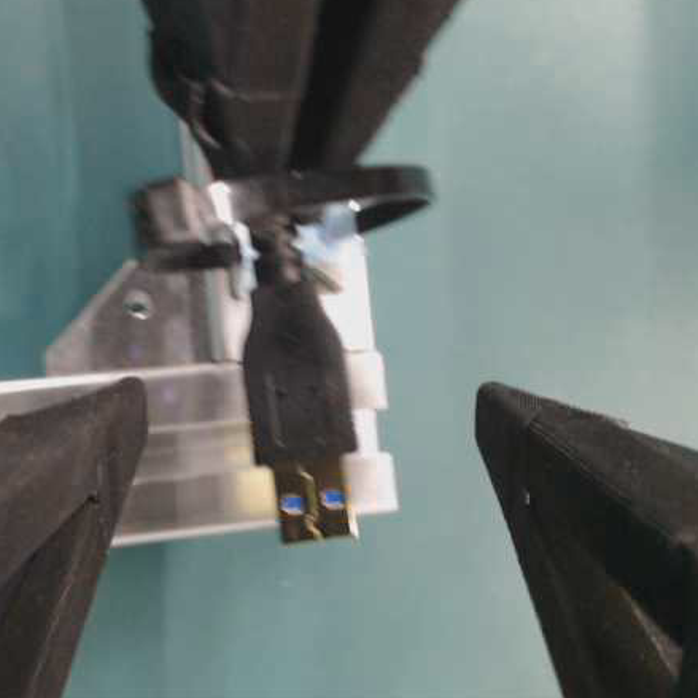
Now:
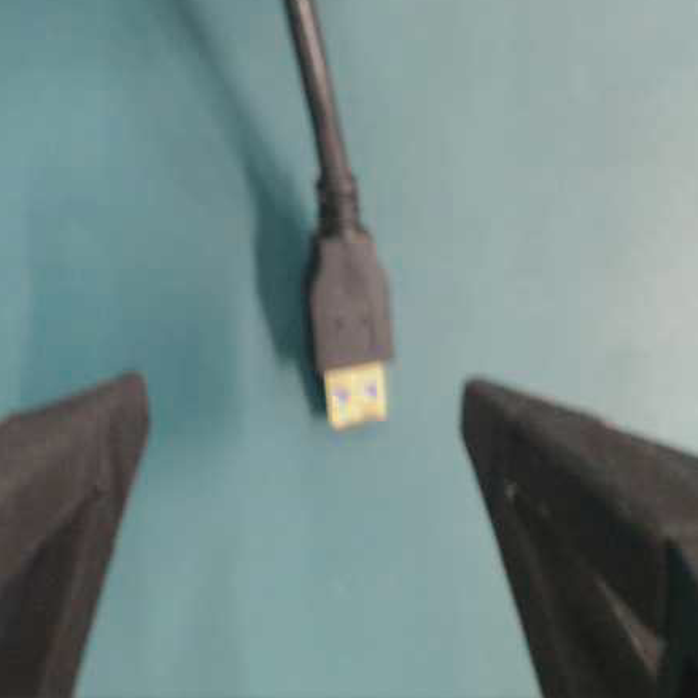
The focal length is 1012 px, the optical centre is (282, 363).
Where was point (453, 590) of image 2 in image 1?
out of view
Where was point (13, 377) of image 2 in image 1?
out of view
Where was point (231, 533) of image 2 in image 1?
out of view
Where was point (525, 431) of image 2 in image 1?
on the gripper
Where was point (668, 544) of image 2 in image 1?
on the gripper
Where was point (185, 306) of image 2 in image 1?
out of view
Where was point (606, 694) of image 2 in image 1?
on the gripper
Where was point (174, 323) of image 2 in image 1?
out of view
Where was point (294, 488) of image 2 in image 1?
out of view
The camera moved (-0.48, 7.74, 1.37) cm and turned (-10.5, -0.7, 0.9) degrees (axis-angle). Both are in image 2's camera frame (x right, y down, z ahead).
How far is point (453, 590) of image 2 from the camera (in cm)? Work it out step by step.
In image 1: out of view, so can't triangulate
Depth: about 22.2 cm
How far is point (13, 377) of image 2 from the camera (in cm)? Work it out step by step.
In image 1: out of view, so can't triangulate
Depth: about 20.2 cm
